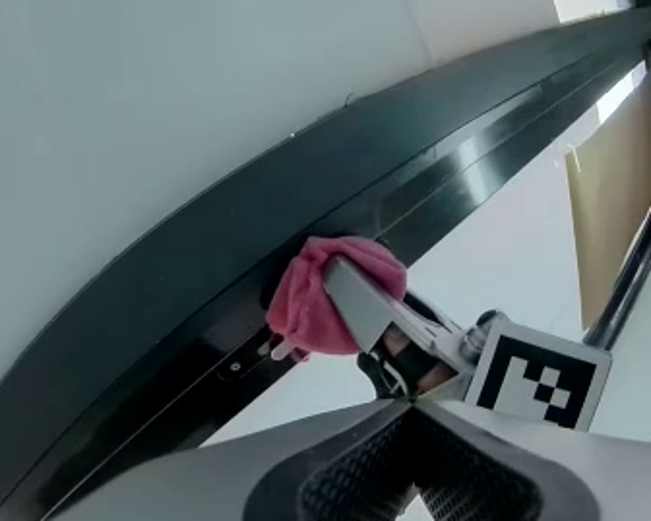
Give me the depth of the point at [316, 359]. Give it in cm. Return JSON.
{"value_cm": 30.9}
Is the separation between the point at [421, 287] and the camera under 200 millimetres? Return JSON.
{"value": false}
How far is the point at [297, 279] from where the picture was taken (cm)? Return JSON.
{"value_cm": 21.6}
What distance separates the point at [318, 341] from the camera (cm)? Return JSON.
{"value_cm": 21.3}
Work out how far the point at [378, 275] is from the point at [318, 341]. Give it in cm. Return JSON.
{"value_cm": 6.4}
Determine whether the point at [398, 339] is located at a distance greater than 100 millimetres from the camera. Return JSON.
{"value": true}
